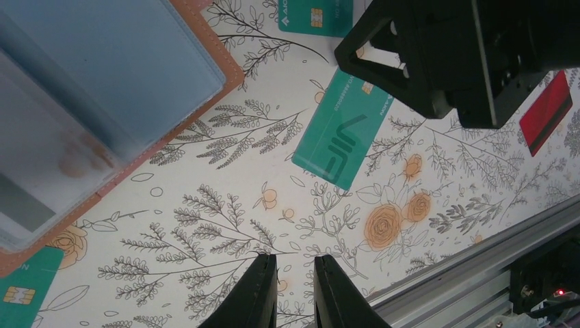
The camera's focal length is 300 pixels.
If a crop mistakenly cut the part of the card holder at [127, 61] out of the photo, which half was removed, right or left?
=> Left
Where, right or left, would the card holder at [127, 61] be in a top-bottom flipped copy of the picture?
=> Left
